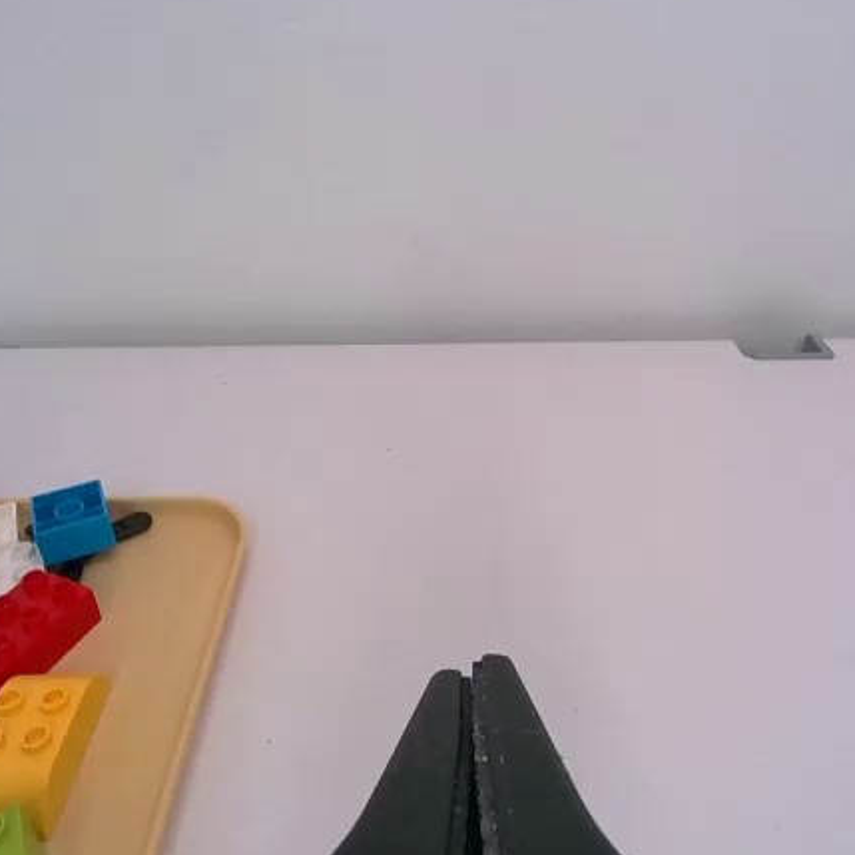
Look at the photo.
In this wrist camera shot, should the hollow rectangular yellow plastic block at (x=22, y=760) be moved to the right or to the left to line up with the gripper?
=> right
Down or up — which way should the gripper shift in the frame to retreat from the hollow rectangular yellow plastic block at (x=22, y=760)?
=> up
